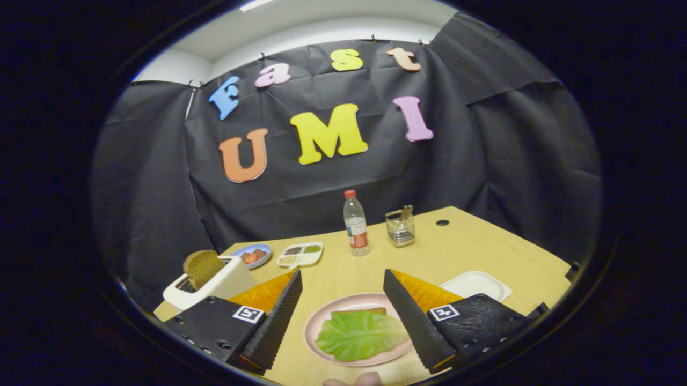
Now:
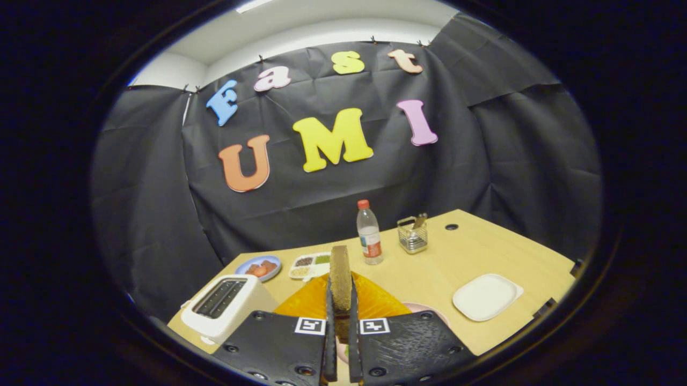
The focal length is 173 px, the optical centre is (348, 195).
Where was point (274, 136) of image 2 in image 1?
[272, 130]
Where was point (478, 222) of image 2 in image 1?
[470, 219]
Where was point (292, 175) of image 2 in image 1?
[288, 167]
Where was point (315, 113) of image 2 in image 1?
[312, 108]
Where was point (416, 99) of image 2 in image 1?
[412, 96]
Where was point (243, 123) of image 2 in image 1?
[243, 116]
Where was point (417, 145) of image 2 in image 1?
[412, 140]
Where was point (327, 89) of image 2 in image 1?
[325, 85]
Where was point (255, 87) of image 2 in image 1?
[256, 83]
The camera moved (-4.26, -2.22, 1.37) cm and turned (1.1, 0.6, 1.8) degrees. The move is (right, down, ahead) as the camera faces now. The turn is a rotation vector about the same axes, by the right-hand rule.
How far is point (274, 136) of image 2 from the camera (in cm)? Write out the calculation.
Same point in image 1: (272, 130)
Lens distortion: too large to triangulate
Depth by eye ~ 79.0 cm
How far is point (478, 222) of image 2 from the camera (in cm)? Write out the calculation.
Same point in image 1: (470, 219)
Lens distortion: too large to triangulate
Depth by eye ~ 57.3 cm
